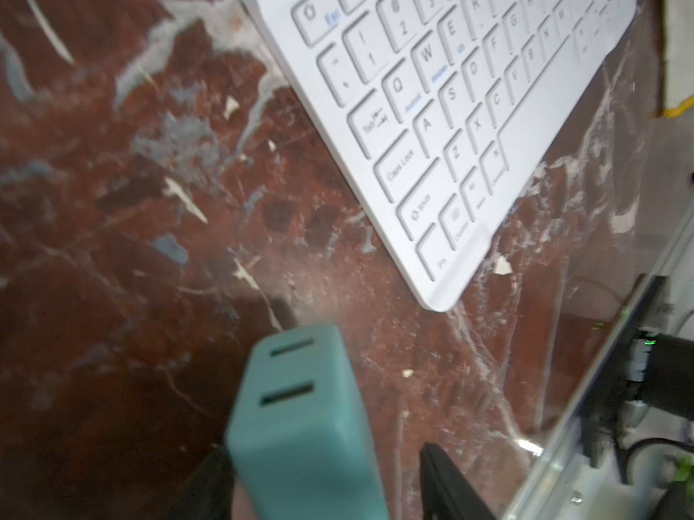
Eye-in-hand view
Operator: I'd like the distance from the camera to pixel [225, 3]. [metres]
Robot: 0.082 metres.
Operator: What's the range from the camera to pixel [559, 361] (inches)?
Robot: 9.6 inches.
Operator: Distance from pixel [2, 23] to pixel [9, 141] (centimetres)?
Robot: 1.9 centimetres.
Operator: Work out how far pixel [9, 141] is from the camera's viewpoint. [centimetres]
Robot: 6.0 centimetres.
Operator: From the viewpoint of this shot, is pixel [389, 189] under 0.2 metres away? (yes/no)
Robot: Yes.
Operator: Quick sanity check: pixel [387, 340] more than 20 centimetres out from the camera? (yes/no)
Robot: No.
